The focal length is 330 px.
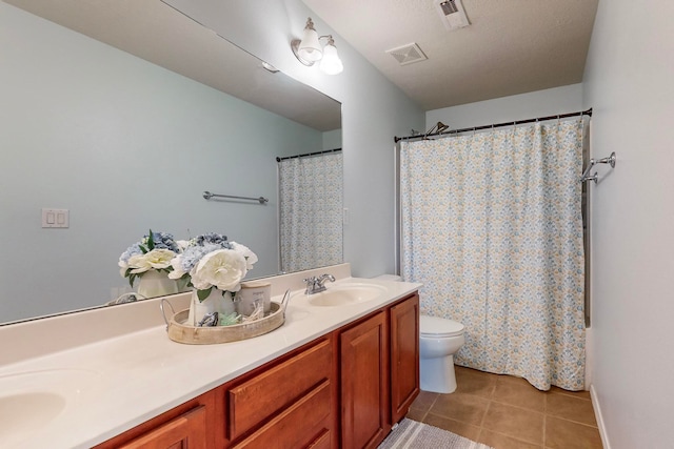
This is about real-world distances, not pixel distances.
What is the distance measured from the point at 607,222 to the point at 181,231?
78.3 inches

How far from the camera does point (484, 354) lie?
2.47 m

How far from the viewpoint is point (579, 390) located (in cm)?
218

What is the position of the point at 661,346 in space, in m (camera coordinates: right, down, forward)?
(0.85, 0.32, 0.86)

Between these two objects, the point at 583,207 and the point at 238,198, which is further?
the point at 583,207

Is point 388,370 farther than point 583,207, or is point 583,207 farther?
point 583,207

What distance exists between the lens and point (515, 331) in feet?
7.77

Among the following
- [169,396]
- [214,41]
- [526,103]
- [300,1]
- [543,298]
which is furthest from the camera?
[526,103]

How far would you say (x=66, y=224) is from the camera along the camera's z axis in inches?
38.7

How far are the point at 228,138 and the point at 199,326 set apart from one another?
86 cm

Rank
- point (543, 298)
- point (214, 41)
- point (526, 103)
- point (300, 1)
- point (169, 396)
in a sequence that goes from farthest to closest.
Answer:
1. point (526, 103)
2. point (543, 298)
3. point (300, 1)
4. point (214, 41)
5. point (169, 396)

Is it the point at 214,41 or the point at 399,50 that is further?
the point at 399,50

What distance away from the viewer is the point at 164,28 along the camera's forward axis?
1242 millimetres

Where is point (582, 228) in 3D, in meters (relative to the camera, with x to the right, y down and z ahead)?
(1.67, 0.03, 2.22)

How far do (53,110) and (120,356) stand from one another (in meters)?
0.74

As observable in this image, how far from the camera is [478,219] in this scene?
2500mm

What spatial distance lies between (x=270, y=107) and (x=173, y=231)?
2.78 feet

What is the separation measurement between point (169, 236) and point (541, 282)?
229 centimetres

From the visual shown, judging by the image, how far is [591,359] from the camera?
2109 mm

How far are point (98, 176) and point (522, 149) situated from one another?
97.5 inches

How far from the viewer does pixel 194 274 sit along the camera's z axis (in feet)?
3.26

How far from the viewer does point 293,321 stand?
1.22m

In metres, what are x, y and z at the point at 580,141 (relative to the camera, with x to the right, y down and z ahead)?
(1.62, -0.55, 2.18)
